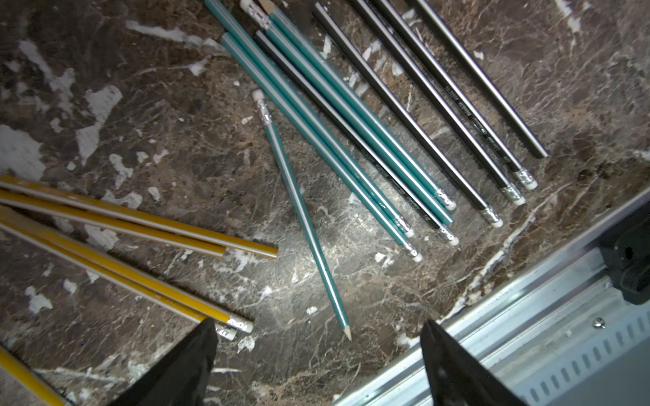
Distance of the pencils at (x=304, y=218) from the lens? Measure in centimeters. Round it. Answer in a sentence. The scene depth at the pencils at (x=304, y=218) is 16 centimetres.
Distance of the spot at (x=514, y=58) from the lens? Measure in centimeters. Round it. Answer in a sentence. The scene depth at the spot at (x=514, y=58) is 15 centimetres.
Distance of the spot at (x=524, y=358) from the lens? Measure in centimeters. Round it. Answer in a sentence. The scene depth at the spot at (x=524, y=358) is 20 centimetres.
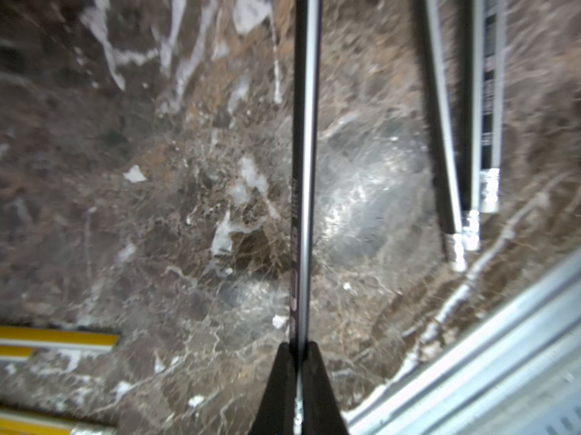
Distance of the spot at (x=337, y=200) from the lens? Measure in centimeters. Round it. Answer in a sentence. The scene depth at the spot at (x=337, y=200) is 11 centimetres.
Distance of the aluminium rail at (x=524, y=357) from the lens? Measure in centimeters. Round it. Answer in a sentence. The scene depth at the aluminium rail at (x=524, y=357) is 15 centimetres.
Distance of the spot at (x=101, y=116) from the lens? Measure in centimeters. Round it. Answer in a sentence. The scene depth at the spot at (x=101, y=116) is 9 centimetres.
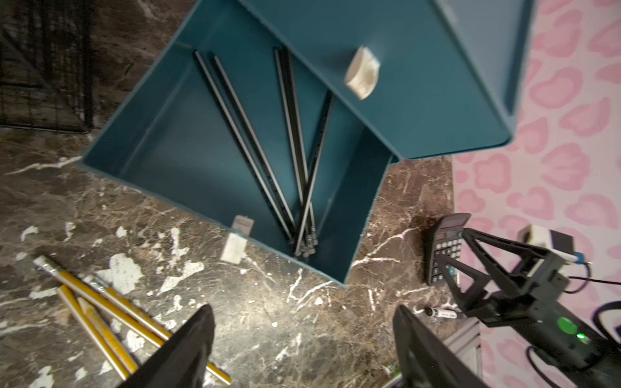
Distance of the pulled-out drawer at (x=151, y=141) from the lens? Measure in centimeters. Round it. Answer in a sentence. The scene depth at the pulled-out drawer at (x=151, y=141) is 17 centimetres.
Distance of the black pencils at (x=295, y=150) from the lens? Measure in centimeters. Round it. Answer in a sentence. The scene depth at the black pencils at (x=295, y=150) is 22 centimetres.
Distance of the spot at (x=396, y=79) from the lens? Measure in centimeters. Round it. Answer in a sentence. The scene depth at the spot at (x=396, y=79) is 13 centimetres.
